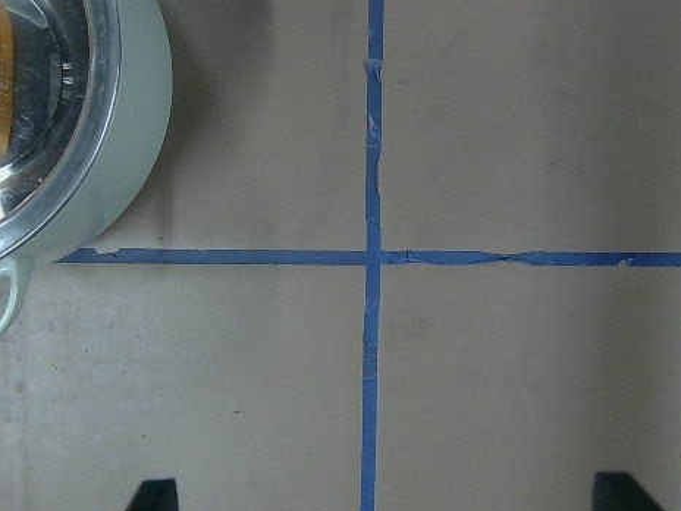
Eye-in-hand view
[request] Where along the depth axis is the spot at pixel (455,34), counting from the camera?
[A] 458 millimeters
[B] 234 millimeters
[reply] [A] 458 millimeters
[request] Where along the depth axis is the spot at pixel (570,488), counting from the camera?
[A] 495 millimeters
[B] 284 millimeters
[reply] [A] 495 millimeters
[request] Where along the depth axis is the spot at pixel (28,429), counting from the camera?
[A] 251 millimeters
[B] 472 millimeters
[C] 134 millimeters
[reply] [B] 472 millimeters
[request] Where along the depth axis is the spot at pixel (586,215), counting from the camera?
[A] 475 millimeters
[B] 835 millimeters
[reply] [A] 475 millimeters
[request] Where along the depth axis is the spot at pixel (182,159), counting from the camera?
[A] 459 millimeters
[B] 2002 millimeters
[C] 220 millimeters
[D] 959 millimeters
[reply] [A] 459 millimeters
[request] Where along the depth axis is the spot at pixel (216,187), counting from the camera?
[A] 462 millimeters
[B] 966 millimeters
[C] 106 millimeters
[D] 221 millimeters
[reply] [A] 462 millimeters
